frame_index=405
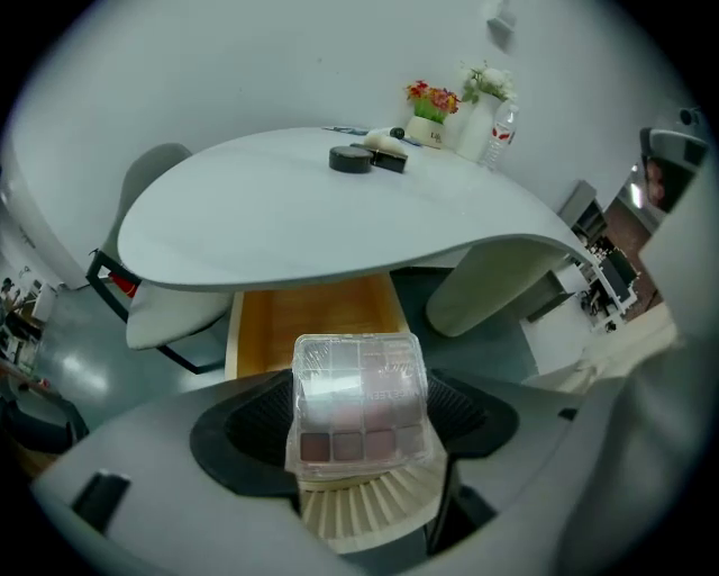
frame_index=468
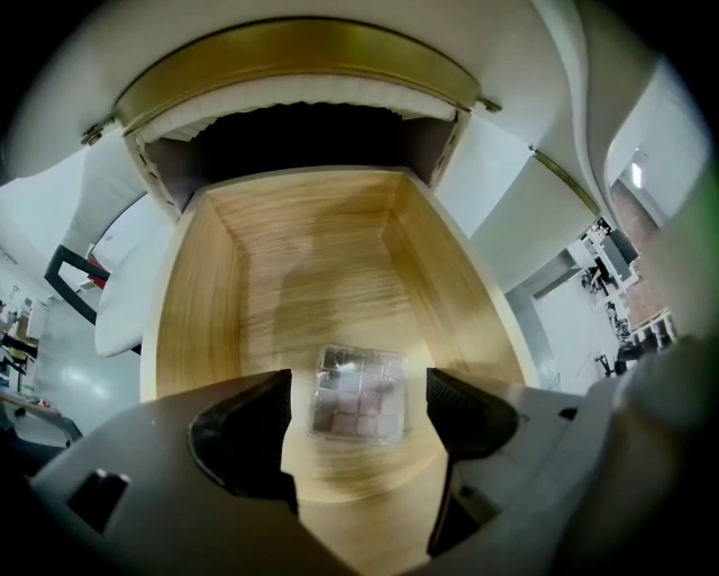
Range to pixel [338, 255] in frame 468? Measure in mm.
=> 213 mm.
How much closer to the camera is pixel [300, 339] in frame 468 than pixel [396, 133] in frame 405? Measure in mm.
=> 169 mm.
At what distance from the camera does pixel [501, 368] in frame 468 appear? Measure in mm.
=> 89 mm.
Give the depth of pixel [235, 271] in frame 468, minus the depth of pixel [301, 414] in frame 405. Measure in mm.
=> 93 mm.
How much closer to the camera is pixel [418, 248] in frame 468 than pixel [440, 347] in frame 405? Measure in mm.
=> 701 mm.
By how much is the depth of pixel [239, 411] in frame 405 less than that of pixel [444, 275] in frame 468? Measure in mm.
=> 95 mm.
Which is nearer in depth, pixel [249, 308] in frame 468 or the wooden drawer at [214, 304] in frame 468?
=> The wooden drawer at [214, 304] in frame 468.
